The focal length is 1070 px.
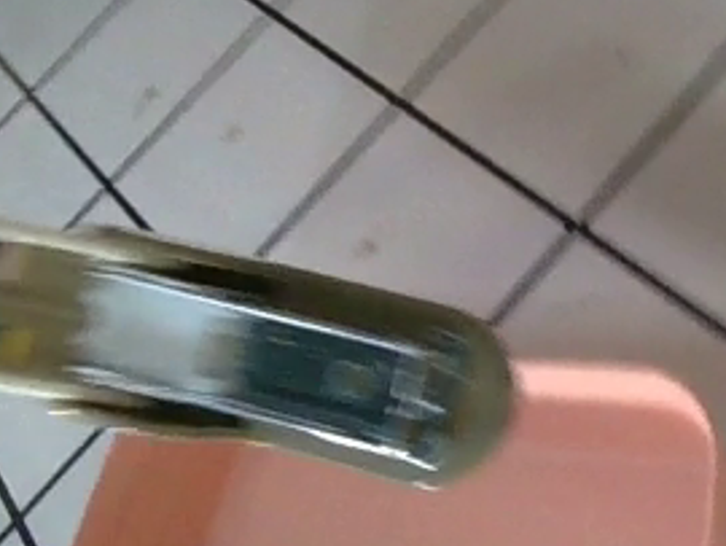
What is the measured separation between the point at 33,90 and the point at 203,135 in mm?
133

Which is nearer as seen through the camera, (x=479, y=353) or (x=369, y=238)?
(x=479, y=353)

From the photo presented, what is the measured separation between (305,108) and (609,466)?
0.203 meters

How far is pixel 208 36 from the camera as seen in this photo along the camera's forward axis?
0.481 meters

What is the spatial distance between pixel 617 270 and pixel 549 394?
63 mm

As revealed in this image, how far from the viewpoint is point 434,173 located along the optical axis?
14.51 inches

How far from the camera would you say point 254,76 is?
44.9cm

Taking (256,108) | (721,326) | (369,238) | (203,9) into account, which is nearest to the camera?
(721,326)

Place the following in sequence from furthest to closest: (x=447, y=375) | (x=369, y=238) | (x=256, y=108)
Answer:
(x=256, y=108) → (x=369, y=238) → (x=447, y=375)

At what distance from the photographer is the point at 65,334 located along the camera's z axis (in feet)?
0.503

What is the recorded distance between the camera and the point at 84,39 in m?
0.534

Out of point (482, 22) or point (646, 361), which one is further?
point (482, 22)

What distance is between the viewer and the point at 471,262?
0.341 meters

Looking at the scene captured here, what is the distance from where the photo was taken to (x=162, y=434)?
15.8cm

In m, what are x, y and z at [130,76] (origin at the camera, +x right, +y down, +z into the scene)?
(-0.103, -0.089, 0.497)

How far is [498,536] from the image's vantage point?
0.288 meters

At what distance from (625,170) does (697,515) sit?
11.3 cm

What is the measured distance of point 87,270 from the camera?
15.4 cm

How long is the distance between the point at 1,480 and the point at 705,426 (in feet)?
0.918

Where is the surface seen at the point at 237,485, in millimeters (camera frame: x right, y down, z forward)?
(-38, 67, 346)

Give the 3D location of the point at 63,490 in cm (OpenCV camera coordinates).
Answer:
(-10.2, 7.6, 39.2)

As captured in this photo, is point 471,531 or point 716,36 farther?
point 716,36

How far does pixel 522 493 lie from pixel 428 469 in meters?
0.150
